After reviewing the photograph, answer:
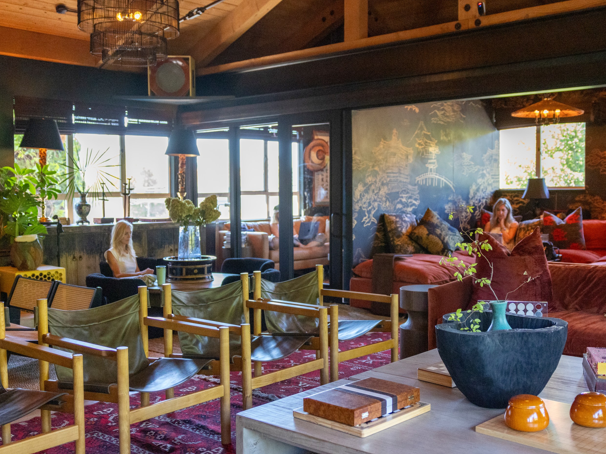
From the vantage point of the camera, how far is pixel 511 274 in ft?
14.5

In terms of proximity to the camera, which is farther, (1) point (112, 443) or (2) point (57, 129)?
(2) point (57, 129)

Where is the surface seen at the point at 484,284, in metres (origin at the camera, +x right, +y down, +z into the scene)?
(0.78, 0.25, 2.84)

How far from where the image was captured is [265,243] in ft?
31.2

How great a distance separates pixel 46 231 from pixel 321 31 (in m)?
4.18

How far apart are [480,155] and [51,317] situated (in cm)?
857

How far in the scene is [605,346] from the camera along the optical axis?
385 centimetres

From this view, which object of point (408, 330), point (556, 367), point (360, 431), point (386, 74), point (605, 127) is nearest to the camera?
point (360, 431)

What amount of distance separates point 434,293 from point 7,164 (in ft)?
19.9

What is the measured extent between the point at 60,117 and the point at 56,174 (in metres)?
0.77

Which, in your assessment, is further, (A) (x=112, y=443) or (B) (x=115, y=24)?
(B) (x=115, y=24)

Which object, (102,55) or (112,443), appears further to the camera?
(102,55)

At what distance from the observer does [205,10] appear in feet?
25.4

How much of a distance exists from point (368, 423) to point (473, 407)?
0.48 metres

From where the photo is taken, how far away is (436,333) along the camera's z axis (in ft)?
8.21

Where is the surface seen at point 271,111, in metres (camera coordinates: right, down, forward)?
(-0.39, -1.44, 8.40)

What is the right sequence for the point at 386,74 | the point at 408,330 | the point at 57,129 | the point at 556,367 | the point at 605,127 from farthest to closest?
the point at 605,127 → the point at 57,129 → the point at 386,74 → the point at 408,330 → the point at 556,367

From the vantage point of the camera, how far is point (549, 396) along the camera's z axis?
264 cm

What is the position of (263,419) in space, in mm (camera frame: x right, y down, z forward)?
(-142, 699, 2440)

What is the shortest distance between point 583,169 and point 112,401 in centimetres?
927

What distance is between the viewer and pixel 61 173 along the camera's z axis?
9.01 meters

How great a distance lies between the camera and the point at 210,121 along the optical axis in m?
9.43

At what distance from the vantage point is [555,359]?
2.47 m
